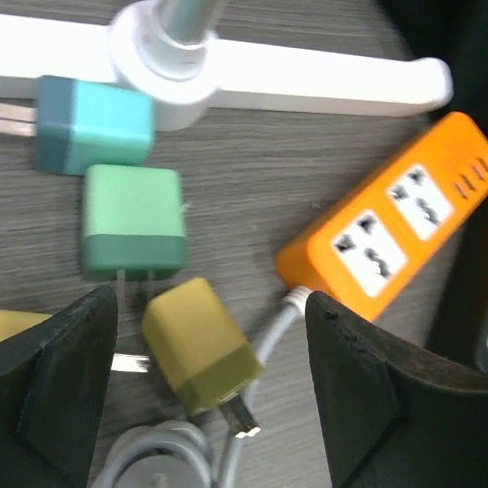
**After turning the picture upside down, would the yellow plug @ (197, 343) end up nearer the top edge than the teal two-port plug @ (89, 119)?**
yes

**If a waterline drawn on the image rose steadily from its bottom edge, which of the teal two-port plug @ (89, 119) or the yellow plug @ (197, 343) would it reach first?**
the yellow plug

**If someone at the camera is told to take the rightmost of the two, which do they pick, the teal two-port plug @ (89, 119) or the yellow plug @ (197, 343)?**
the yellow plug

